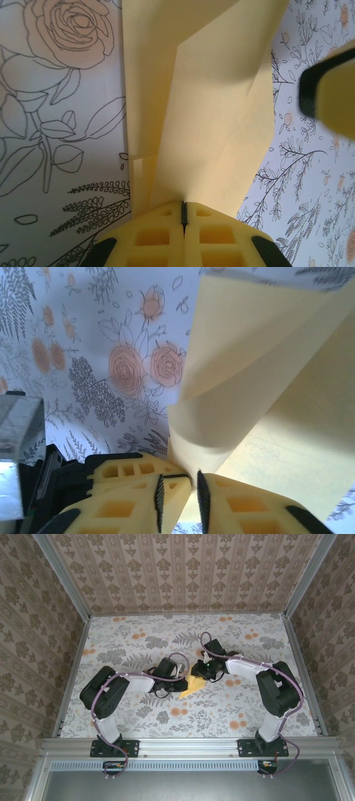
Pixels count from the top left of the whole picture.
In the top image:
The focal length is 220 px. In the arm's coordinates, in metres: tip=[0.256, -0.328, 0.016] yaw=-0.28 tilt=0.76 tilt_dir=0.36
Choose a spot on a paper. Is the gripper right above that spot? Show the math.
Paper: pixel (211, 111)
Spot straight below the gripper: (178, 210)
Offset right in the image ≈ 0.016 m
Offset up in the image ≈ 0.044 m
Image right, in the arm's axes = (cos(yaw), sin(yaw)) = (cos(-0.28), sin(-0.28)) = (0.961, -0.276)
Image up, in the arm's axes = (-sin(yaw), cos(yaw)) = (0.276, 0.961)
Move = offset right * image right + offset up * image up = 0.016 * (0.961, -0.276) + 0.044 * (0.276, 0.961) = (0.028, 0.038) m
New position = tip + move = (0.256, -0.328) + (0.028, 0.038) = (0.284, -0.290) m
Length of the move = sqrt(0.028^2 + 0.038^2) = 0.047 m
Lined up (within 0.02 m)? 0.047 >= 0.02, so no
